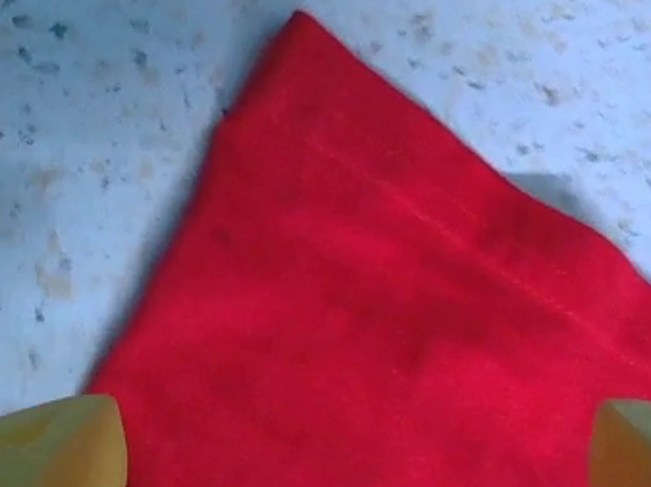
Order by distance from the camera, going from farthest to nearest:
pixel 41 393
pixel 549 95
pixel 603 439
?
1. pixel 549 95
2. pixel 41 393
3. pixel 603 439

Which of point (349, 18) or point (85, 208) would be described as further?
point (349, 18)

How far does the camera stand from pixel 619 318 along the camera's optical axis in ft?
0.589

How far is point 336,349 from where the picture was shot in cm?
14.8

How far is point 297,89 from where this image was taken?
0.142 metres

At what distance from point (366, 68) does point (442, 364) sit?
0.063 m

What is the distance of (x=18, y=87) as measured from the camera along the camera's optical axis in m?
0.121

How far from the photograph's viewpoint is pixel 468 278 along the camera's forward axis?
0.526ft

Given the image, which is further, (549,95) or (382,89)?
(549,95)

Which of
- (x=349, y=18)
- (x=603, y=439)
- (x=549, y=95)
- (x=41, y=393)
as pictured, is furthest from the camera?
(x=549, y=95)

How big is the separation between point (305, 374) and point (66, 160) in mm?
58

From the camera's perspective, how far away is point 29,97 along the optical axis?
122 mm

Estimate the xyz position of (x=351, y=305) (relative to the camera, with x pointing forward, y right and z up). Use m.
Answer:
(0.149, 0.005, -0.012)

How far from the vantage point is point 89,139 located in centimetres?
12.7

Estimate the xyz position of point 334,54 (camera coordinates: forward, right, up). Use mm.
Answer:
(145, 2, 37)

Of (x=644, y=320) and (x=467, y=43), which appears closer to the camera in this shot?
(x=467, y=43)

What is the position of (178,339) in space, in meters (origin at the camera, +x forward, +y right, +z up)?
(0.134, -0.026, -0.017)

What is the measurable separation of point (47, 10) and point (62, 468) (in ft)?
0.254

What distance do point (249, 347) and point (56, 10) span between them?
68mm

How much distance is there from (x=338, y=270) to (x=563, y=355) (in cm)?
6.1

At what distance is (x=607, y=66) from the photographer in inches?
7.04

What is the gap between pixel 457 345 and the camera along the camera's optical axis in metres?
0.160

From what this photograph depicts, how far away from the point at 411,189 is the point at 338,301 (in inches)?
1.08
